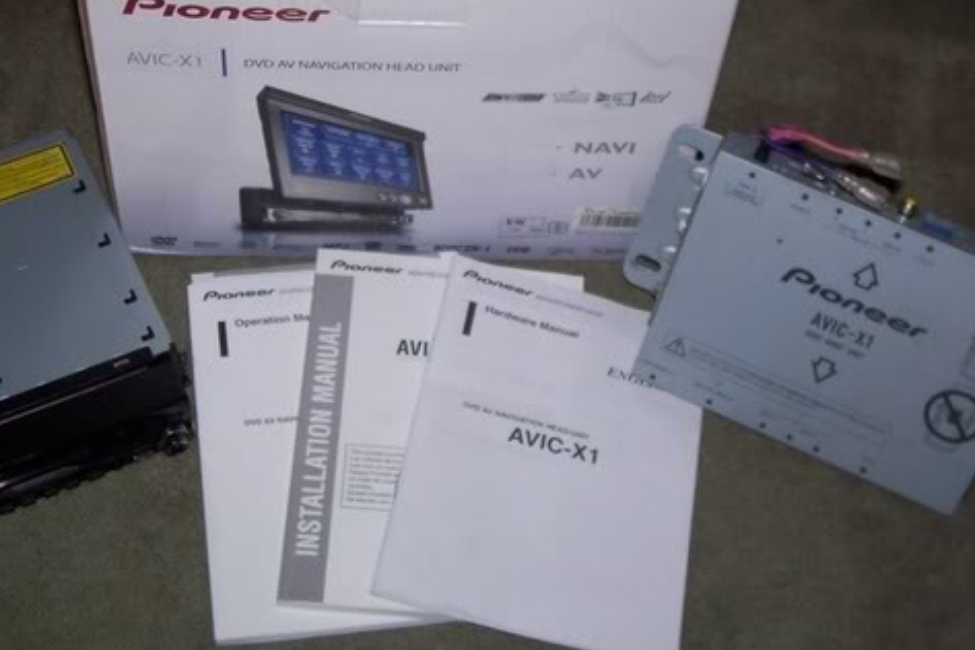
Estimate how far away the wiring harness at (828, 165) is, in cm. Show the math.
Opposite edges: (762, 131), (914, 204)
True size ~ 8.5 cm
Apparent size = sqrt((914 - 762)**2 + (204 - 131)**2) = 169 px
Focal length ~ 1620 px
Distance = focal length * true size / apparent size = 1620 * 8.5 / 169 = 81.5 cm
